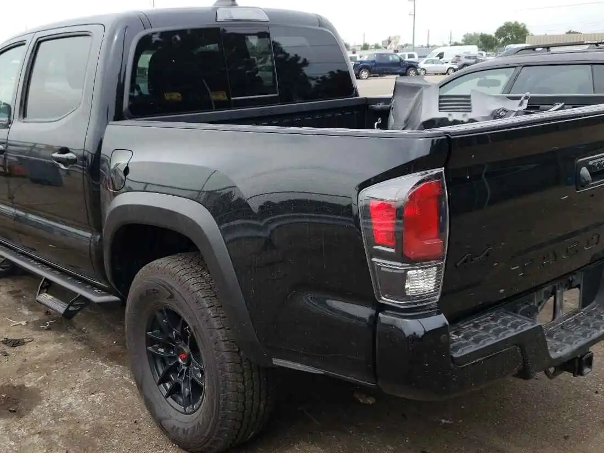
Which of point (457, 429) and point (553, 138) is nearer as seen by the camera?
point (553, 138)

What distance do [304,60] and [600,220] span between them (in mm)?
2141

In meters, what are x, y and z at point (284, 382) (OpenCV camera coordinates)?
(-0.09, 0.84, 3.67)

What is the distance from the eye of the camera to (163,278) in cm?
295

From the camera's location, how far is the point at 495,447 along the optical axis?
3.06 m

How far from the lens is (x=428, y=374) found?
85.3 inches

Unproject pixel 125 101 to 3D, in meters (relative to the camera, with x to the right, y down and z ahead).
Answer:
(-0.87, -0.61, 3.38)

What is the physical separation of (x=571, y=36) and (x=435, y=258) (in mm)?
50523

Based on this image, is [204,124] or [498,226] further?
[204,124]

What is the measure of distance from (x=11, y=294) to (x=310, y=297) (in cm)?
369

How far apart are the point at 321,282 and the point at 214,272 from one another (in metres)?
0.53

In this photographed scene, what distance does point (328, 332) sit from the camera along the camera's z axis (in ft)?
7.69

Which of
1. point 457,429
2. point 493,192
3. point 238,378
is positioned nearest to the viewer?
point 493,192

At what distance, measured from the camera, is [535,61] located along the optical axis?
17.7 ft

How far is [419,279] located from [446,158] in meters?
0.38

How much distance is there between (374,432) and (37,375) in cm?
195

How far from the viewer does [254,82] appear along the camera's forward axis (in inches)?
156

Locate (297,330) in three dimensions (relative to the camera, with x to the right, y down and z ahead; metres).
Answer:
(-0.02, 0.37, 2.44)

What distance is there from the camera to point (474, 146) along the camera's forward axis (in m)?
2.16

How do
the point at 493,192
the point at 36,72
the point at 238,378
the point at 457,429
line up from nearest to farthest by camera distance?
the point at 493,192
the point at 238,378
the point at 457,429
the point at 36,72

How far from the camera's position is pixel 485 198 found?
7.39 feet

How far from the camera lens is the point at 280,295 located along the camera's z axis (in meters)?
2.45

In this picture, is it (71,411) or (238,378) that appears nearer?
(238,378)
